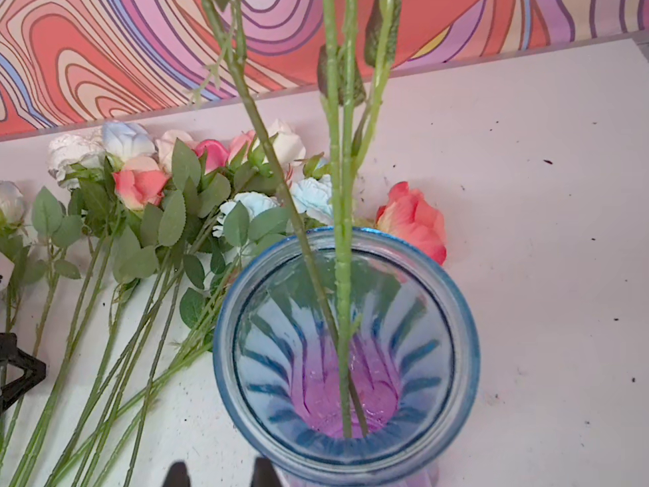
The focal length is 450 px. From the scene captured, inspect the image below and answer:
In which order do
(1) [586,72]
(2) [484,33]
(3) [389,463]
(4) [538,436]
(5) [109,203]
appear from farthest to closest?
(2) [484,33], (1) [586,72], (5) [109,203], (4) [538,436], (3) [389,463]

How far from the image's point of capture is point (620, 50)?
1.930ft

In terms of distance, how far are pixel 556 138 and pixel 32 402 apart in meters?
0.591

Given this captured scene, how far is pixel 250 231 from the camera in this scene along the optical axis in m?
0.434

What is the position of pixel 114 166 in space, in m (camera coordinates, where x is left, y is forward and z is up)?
(0.259, 0.503, 0.089)

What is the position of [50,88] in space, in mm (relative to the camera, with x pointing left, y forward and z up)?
(431, 618, 230)

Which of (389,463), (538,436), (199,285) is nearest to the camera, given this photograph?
(389,463)

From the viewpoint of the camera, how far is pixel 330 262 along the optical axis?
21.2 centimetres

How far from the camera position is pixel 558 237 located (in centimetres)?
46.1

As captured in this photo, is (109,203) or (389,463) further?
(109,203)

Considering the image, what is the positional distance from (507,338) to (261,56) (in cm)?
44.0

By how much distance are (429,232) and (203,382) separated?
0.235 m

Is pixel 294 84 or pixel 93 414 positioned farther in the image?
pixel 294 84

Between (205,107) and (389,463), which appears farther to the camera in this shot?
(205,107)

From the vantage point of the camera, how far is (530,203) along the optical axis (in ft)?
1.588

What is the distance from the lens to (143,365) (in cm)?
41.1

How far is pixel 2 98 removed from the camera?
2.043 ft

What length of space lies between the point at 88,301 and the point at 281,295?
0.349 m

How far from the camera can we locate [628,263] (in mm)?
444

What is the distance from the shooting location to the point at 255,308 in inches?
8.00

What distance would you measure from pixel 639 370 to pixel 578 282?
2.81 inches

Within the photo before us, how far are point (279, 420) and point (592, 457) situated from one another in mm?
275

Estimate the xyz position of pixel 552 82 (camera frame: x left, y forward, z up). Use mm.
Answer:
(-242, 572, 170)
